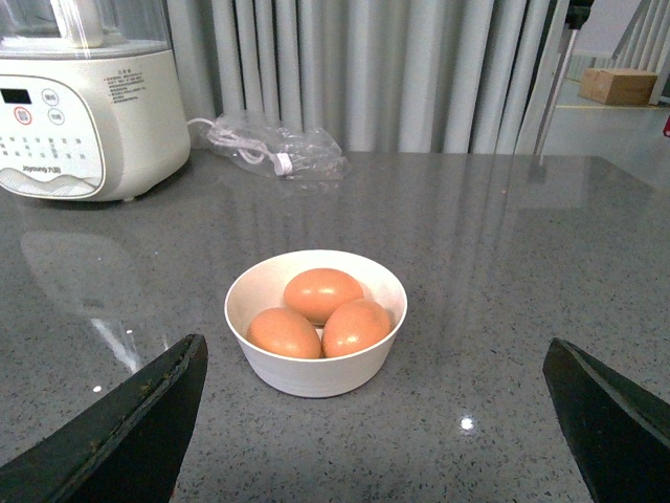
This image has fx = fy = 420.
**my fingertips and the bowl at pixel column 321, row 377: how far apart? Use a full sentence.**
Measured from the fingertips, the bowl at pixel column 321, row 377 is 14.7 centimetres away.

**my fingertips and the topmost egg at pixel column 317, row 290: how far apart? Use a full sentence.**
Measured from the fingertips, the topmost egg at pixel column 317, row 290 is 19.3 centimetres away.

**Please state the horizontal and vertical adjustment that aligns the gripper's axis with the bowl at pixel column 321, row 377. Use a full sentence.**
The in-plane displacement from the gripper axis to the bowl at pixel column 321, row 377 amounts to 1.6 centimetres to the left and 11.0 centimetres down.

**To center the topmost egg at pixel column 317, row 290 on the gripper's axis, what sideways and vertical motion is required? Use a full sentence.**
The sideways and vertical offset from the gripper's axis to the topmost egg at pixel column 317, row 290 is 2.1 centimetres to the left and 9.7 centimetres down.

